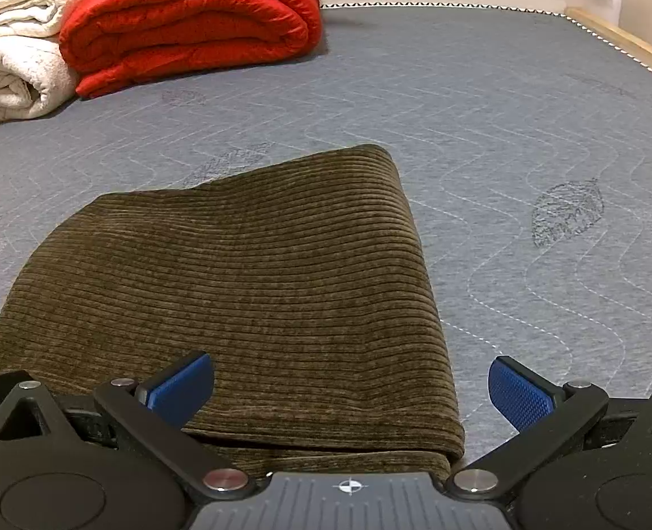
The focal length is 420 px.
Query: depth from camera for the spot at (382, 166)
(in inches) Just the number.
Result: 14.0
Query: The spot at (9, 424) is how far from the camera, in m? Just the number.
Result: 0.069
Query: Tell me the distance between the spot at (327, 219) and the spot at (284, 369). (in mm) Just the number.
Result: 124
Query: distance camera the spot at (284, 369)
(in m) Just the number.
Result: 0.252
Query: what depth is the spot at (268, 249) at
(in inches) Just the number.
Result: 12.7
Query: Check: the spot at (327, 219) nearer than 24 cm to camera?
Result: no
